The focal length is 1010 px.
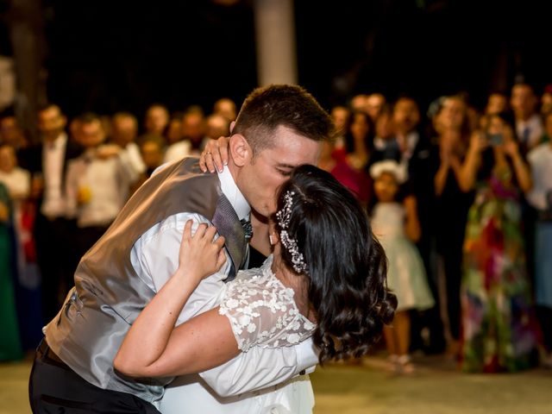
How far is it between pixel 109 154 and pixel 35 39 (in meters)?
4.30

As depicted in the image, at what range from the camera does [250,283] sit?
112 inches

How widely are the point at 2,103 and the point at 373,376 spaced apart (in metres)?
6.86

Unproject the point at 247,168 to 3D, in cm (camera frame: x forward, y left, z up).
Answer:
(293, 8, 11)

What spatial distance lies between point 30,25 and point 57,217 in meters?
4.33

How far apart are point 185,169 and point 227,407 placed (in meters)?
0.72

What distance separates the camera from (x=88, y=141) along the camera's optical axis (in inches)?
311

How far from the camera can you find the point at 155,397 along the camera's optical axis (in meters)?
2.95

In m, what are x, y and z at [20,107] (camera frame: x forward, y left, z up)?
(11.75, 2.98, 1.16)

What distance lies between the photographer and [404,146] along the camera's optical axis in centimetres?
762

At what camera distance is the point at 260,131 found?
9.62 ft

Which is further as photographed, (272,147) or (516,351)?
(516,351)

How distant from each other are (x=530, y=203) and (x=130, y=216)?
458 cm

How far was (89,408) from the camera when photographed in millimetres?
2781

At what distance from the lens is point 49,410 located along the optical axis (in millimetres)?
2859

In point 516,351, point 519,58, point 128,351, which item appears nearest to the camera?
point 128,351

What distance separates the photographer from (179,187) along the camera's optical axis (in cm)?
280

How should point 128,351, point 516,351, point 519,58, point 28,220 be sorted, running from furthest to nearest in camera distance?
point 519,58 > point 28,220 > point 516,351 > point 128,351

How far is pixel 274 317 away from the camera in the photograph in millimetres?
2777

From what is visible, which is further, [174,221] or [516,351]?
[516,351]

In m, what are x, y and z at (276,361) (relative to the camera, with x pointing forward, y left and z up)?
(2.82, 0.00, -0.43)

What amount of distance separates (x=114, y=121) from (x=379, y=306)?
612 centimetres

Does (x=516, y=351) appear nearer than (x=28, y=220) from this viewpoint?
Yes
